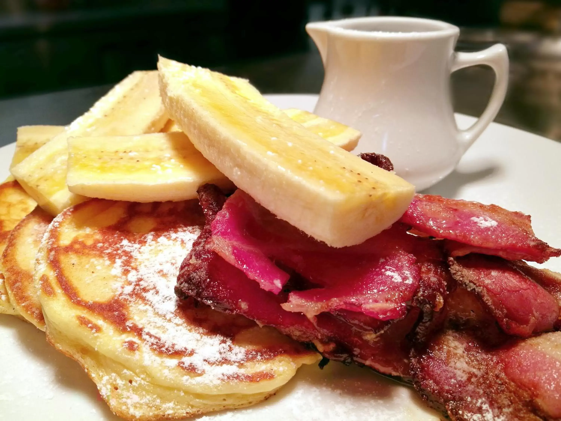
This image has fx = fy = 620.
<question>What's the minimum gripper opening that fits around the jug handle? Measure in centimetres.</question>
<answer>2.5 cm or so.</answer>
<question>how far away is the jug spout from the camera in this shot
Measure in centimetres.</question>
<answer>26.3 cm from the camera.</answer>
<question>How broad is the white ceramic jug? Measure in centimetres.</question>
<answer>8.3 cm or so.</answer>
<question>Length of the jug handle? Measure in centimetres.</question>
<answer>close to 4.6 cm</answer>
